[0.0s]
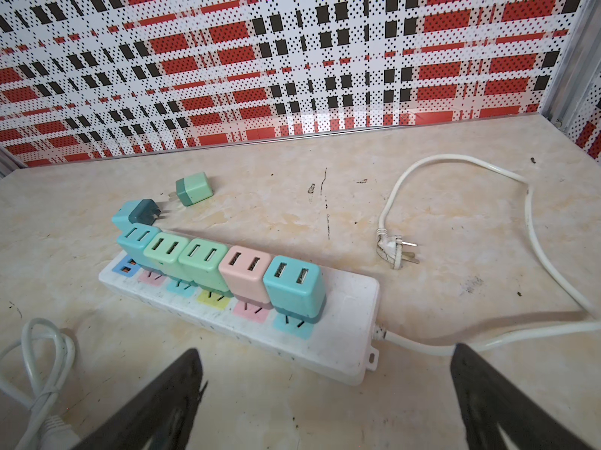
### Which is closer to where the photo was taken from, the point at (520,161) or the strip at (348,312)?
the strip at (348,312)

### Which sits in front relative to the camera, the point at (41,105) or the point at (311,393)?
the point at (311,393)

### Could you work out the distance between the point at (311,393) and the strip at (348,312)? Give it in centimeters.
6.5cm

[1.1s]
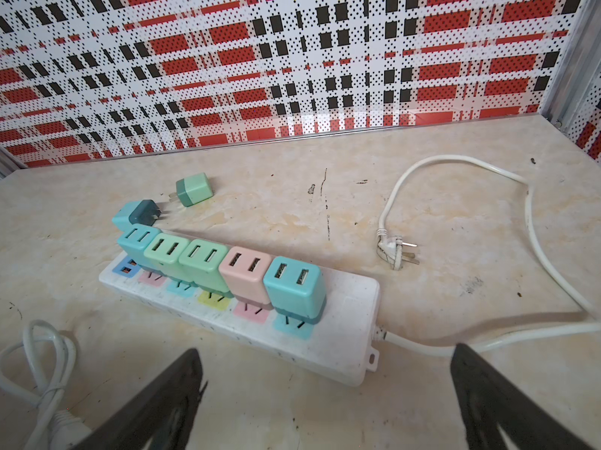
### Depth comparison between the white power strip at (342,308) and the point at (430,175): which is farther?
the point at (430,175)

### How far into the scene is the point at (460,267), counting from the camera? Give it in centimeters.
24.0cm

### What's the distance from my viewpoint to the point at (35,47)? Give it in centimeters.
50.6cm

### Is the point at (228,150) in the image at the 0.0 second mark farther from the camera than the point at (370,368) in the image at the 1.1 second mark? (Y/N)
Y

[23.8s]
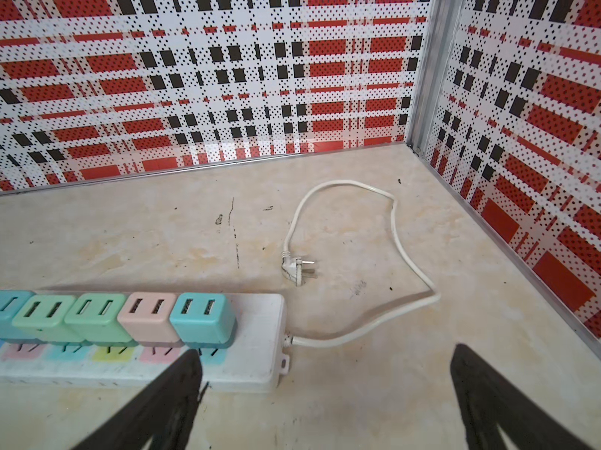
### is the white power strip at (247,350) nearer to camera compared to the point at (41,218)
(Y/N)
Y

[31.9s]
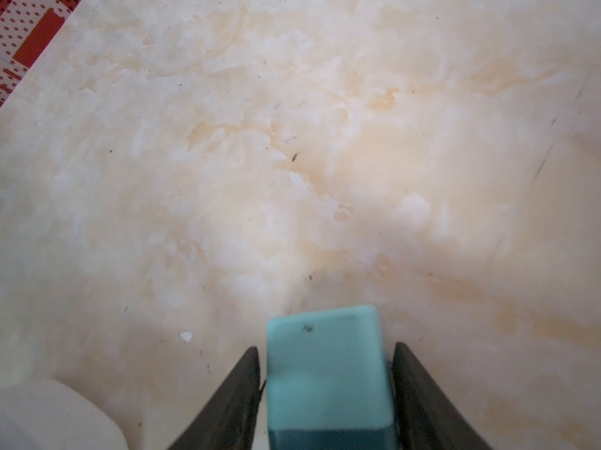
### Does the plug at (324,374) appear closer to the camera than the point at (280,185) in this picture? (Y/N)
Y

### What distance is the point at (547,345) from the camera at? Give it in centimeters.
8.0cm

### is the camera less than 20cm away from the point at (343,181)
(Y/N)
Y

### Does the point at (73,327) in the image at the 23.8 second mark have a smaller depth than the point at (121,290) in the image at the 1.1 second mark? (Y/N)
Y

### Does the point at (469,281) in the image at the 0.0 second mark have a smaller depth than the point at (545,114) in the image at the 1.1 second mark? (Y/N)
Y

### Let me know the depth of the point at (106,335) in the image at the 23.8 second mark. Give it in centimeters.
22.6cm

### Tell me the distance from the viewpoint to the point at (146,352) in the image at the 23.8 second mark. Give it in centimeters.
23.9cm

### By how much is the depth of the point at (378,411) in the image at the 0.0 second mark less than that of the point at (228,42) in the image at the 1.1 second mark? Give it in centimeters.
27.1cm

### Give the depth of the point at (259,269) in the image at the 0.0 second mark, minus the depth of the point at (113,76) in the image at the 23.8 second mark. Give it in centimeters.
-25.2cm

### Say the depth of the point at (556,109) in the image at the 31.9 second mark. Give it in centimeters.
9.3cm

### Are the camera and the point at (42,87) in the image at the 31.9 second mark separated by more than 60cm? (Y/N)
N

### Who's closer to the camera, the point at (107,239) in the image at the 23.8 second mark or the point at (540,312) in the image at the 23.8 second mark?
the point at (540,312) in the image at the 23.8 second mark

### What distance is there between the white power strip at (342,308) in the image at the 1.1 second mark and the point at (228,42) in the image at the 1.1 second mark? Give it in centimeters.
47.1cm

